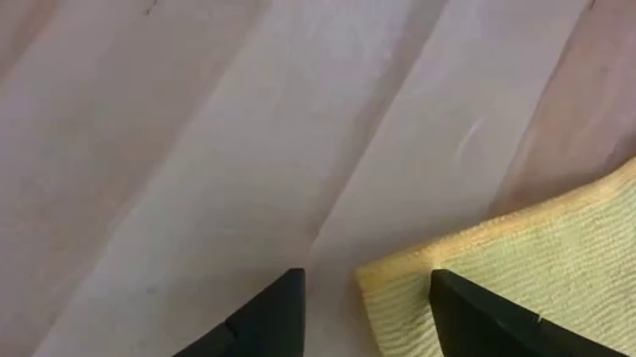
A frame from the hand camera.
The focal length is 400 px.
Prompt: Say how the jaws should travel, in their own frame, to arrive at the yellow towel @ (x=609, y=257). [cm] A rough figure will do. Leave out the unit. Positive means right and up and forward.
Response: (7, 0, 1)

